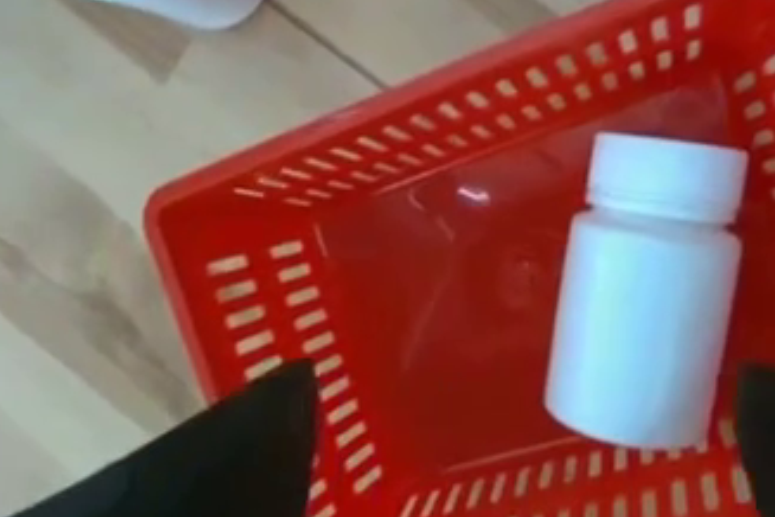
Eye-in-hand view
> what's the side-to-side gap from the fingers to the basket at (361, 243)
The left-right offset of the basket with respect to the end effector is 1.6 inches to the left.
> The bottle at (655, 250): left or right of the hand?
Relative to the gripper, the bottle at (655, 250) is on the right.
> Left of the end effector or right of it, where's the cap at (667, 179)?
The lateral correction needed for the cap at (667, 179) is to the right.
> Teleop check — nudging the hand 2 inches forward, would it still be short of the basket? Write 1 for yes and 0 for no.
1
